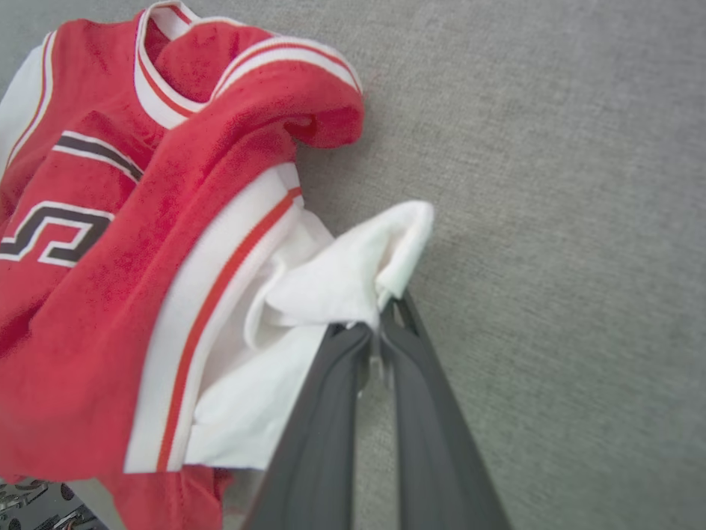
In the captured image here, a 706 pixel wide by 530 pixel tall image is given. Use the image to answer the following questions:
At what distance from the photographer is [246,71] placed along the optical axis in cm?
12.1

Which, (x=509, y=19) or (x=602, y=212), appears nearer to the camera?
(x=602, y=212)

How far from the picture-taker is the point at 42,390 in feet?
0.41

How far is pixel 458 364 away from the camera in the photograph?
4.98 inches

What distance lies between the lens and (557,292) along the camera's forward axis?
0.12 metres

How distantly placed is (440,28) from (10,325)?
0.682 feet

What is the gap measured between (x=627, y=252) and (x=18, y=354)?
0.705ft

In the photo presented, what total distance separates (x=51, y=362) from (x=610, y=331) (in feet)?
0.61

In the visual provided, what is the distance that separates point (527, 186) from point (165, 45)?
199mm

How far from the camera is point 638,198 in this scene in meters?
0.12

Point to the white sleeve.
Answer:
(356, 270)

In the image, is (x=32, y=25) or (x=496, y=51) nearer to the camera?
(x=496, y=51)

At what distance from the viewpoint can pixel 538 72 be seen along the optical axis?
5.43 inches

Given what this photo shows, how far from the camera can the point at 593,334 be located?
0.12 meters

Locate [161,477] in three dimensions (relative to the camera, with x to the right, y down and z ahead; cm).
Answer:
(-7.0, 7.7, 13.3)

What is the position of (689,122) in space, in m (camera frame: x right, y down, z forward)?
(0.118, -0.050, 0.117)

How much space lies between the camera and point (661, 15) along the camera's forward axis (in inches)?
5.08

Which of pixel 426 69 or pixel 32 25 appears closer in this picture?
pixel 426 69
